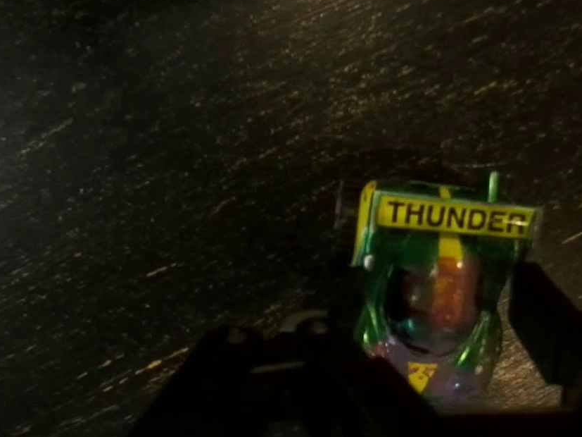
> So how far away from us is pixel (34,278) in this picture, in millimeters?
202
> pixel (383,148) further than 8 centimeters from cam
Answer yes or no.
Yes.
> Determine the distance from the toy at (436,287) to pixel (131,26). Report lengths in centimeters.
14.0
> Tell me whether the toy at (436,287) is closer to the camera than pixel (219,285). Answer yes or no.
Yes.
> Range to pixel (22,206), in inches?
7.9
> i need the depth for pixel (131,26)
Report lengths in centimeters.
19.2
